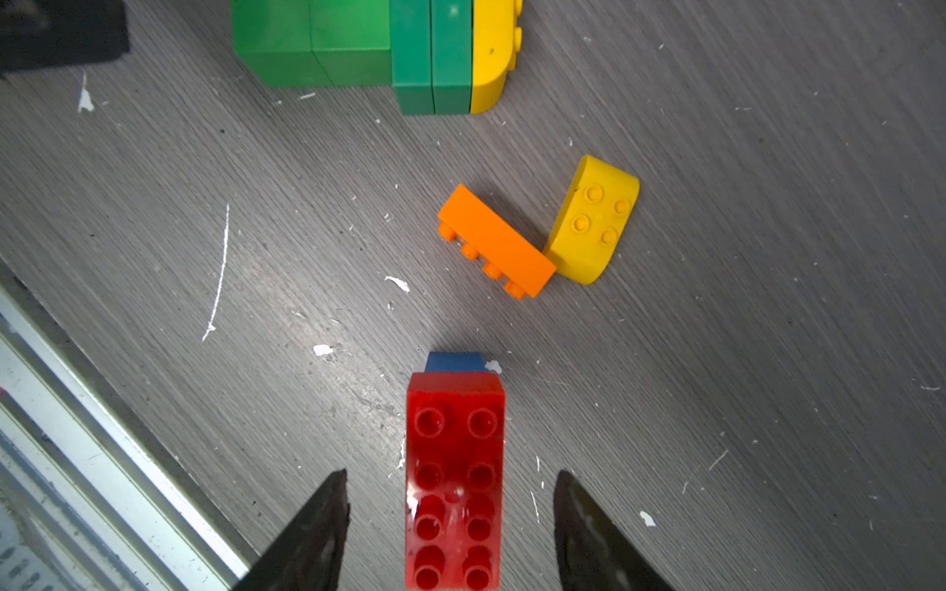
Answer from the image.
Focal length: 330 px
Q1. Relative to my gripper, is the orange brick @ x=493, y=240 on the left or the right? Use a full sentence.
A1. Relative to my fingers, the orange brick @ x=493, y=240 is on my right.

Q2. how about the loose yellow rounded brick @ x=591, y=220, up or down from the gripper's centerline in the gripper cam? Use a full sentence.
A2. Aiming the end effector at the loose yellow rounded brick @ x=591, y=220 requires, in the camera image, a move up.

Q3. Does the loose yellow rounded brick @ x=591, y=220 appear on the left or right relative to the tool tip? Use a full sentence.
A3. To reach the loose yellow rounded brick @ x=591, y=220, the hand has to go right.

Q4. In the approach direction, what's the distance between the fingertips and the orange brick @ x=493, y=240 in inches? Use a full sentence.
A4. The axial distance from the jaws to the orange brick @ x=493, y=240 is 3.8 inches.

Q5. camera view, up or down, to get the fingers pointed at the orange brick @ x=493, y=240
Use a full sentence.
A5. To line up on the orange brick @ x=493, y=240, the camera view shows the gripper should go up.

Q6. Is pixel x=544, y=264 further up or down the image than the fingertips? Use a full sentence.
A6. In the image, pixel x=544, y=264 appears further up.

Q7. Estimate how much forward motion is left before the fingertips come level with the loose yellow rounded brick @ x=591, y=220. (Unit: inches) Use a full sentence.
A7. The approach depth from the fingertips to the loose yellow rounded brick @ x=591, y=220 is about 4.4 inches.

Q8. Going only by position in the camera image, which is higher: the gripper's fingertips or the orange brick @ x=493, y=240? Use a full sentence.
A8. In the camera image, the orange brick @ x=493, y=240 appears higher than the gripper's fingertips.

